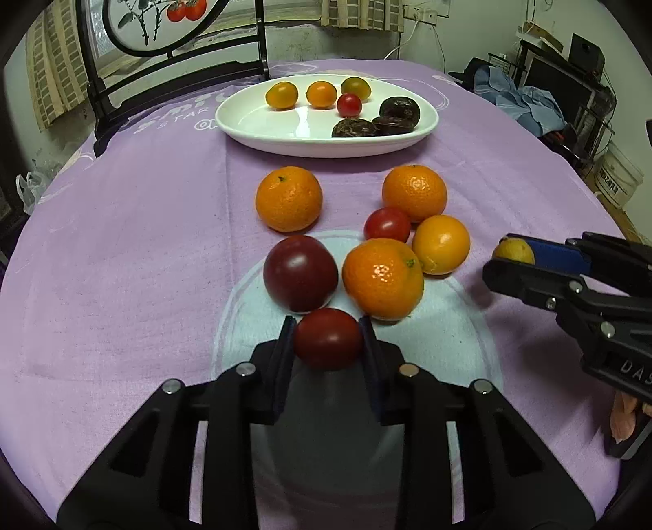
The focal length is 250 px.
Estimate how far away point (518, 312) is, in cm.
12.7
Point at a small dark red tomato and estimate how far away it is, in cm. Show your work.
Location: (328, 345)
Edge pixels: (294, 339), (362, 339)
Apparent size = 362 - 294 = 68 px
True size ≈ 2.9 cm
Distance from the camera = focal length * true size / apparent size = 250 * 2.9 / 68 = 10.7 cm
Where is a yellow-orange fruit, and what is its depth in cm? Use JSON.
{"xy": [441, 244], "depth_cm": 12.5}
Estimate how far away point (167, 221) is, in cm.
16.9
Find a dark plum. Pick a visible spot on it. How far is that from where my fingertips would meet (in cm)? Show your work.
Where the fingertips would meet: pixel (325, 324), depth ≈ 13.1 cm
Dark plum: pixel (300, 273), depth ≈ 11.0 cm
Ahead = object depth - fingertip depth = 11.0 - 13.1 = -2.1 cm
Right of the fingertips ≈ -1.1 cm
Down from the fingertips ≈ -2.8 cm
Straight-line distance = sqrt(ahead^2 + right^2 + down^2) = sqrt((-2.1)^2 + (-1.1)^2 + (-2.8)^2) = 3.7 cm
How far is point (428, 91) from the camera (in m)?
0.335
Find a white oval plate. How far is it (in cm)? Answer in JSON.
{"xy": [261, 122], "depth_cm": 25.7}
